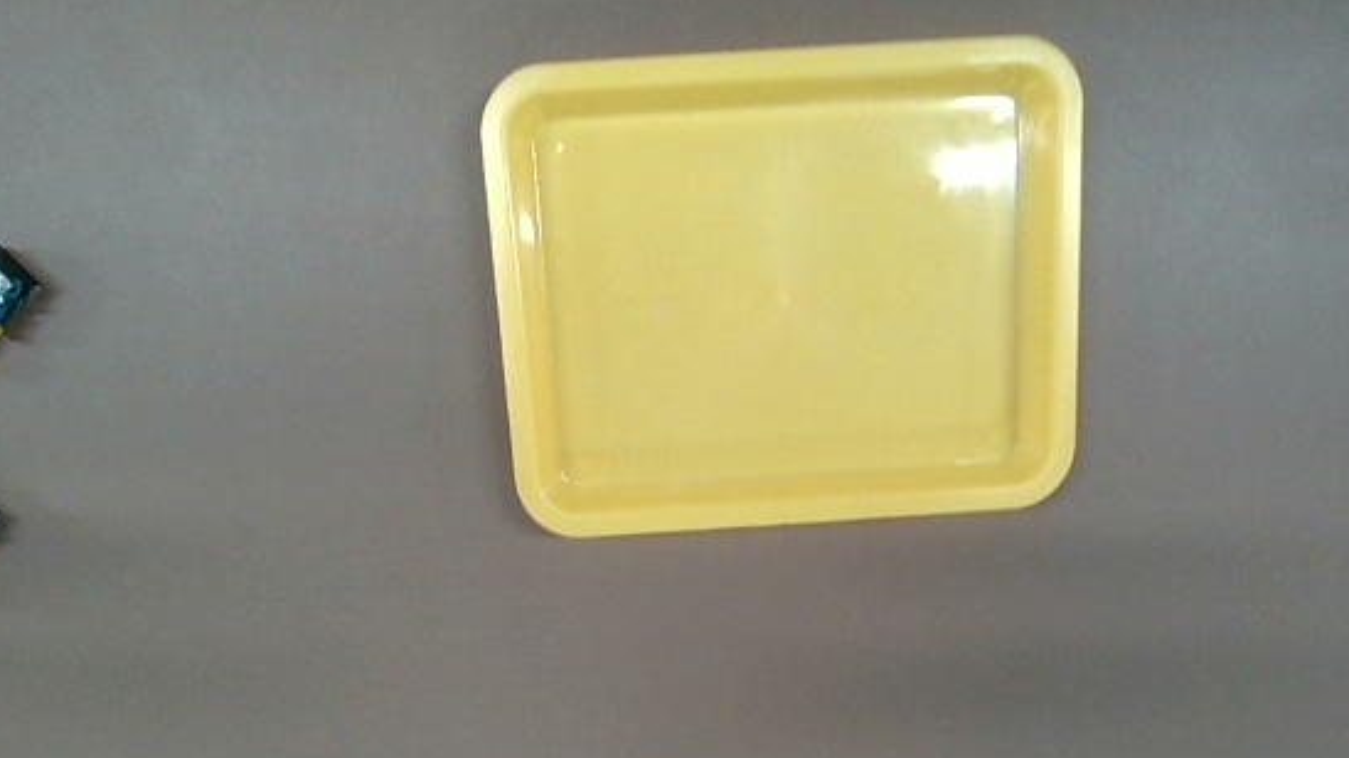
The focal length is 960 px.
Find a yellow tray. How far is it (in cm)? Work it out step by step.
Pixel: (791, 286)
Endpoints: (498, 305), (1080, 269)
Size in the image = √((1080 − 498)² + (305 − 269)²) = 583 px
Real size ≈ 33.3 cm
Distance = focal length × real size / size in the image = 960 × 33.3 / 583 = 54.8 cm
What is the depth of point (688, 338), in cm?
57.3
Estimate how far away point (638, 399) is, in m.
0.580
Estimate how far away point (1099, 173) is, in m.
0.556
